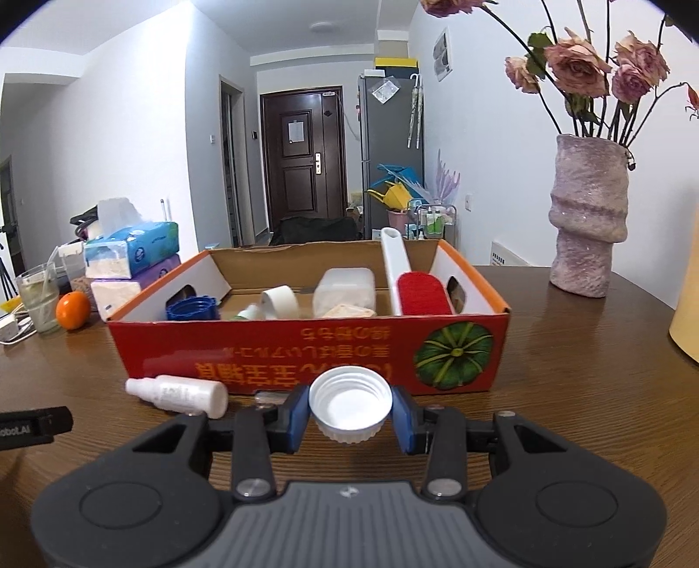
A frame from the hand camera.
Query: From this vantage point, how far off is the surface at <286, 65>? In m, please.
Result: 3.48 meters from the camera.
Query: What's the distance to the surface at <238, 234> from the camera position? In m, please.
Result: Looks like 3.52 meters.
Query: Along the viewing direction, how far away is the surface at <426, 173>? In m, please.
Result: Somewhere near 2.58 meters.
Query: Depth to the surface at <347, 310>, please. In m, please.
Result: Maybe 0.31 meters.
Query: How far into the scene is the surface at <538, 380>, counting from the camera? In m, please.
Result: Roughly 0.25 meters from the viewpoint.
